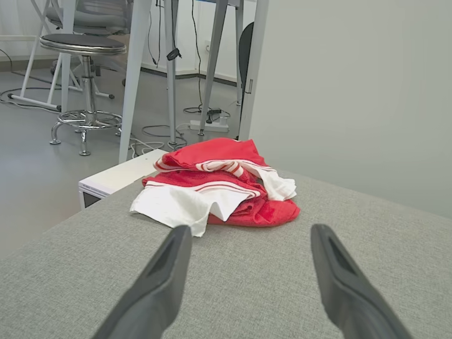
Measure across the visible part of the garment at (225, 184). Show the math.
Physical size ≈ 18.4 cm
Opposite edges: (137, 197), (280, 177)
Size in the image = √((280 - 137)² + (197 - 177)²) = 144 px
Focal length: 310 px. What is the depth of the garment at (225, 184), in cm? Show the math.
Depth = focal length × physical size / size in the image = 310 × 18.4 / 144 = 39.6 cm
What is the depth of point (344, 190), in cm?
50.4
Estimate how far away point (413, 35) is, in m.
0.574
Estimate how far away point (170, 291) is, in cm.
8.0
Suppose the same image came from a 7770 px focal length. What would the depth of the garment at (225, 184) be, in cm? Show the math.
Depth = focal length × physical size / size in the image = 7770 × 18.4 / 144 = 992.8 cm
